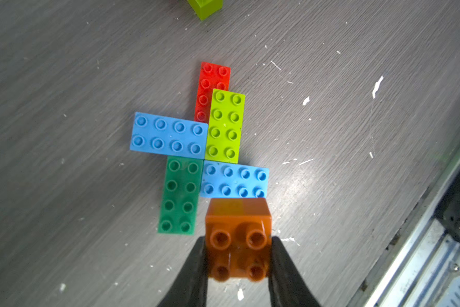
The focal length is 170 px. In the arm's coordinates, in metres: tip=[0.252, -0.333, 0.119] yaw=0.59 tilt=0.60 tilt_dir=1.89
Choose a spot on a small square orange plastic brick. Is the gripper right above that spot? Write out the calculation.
Small square orange plastic brick: at (238, 215)
Spot straight below the gripper: (235, 248)
Error right in the image ≈ -0.001 m
Error up in the image ≈ 0.020 m
Image right, in the arm's axes = (cos(yaw), sin(yaw)) = (cos(0.59), sin(0.59)) = (0.831, 0.556)
Image up, in the arm's axes = (-sin(yaw), cos(yaw)) = (-0.556, 0.831)
Move = error right × image right + error up × image up = -0.001 × (0.831, 0.556) + 0.020 × (-0.556, 0.831) = (-0.012, 0.016) m
New position = tip + move = (0.252, -0.333) + (-0.012, 0.016) = (0.240, -0.317) m
Length of the move = √((-0.012)² + 0.016²) = 0.02000 m
Lined up (within 0.02 m)? 0.02000 ≥ 0.02, so no
